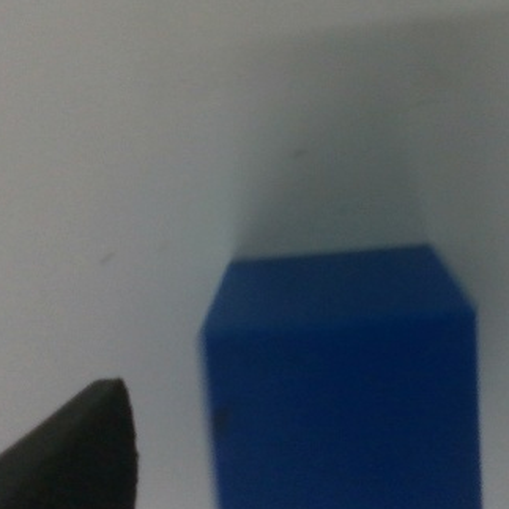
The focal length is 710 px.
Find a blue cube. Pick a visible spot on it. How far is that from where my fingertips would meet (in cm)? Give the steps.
Where the fingertips would meet: at (357, 431), depth ≈ 11.9 cm
Blue cube: at (391, 374), depth ≈ 14.7 cm
Ahead = object depth - fingertip depth = 14.7 - 11.9 = 2.8 cm
Right of the fingertips ≈ 0.8 cm
Down from the fingertips ≈ -0.5 cm
Distance = √(ahead² + right² + down²) = √(2.8² + 0.8² + (-0.5)²) = 3.0 cm
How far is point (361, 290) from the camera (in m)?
0.161
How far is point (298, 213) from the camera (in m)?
0.181
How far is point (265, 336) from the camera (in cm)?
14.4
